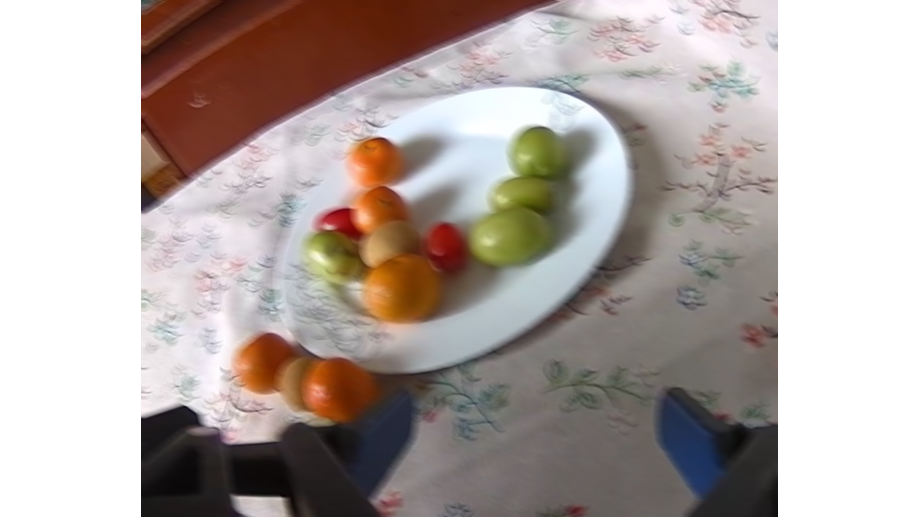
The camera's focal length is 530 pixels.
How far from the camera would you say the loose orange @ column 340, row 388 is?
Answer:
213 mm
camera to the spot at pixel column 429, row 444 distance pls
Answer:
214 mm
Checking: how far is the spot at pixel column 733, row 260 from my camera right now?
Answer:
206 mm
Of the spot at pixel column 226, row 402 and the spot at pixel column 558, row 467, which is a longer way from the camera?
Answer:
the spot at pixel column 226, row 402
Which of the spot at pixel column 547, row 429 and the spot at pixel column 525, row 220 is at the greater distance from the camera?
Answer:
the spot at pixel column 525, row 220
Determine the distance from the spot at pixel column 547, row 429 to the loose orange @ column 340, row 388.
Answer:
86 mm
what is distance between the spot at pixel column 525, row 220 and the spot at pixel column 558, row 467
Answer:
109 mm
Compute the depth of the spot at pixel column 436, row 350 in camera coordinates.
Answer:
229 mm
